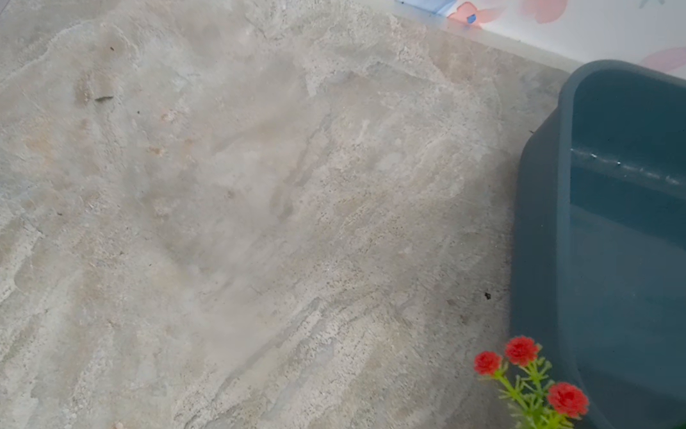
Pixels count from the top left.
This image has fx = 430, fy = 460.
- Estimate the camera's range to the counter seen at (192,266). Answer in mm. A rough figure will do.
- It's 274 millimeters away.
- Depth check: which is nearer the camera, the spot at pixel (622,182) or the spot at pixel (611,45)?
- Going with the spot at pixel (622,182).
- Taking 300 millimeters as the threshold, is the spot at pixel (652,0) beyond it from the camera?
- yes
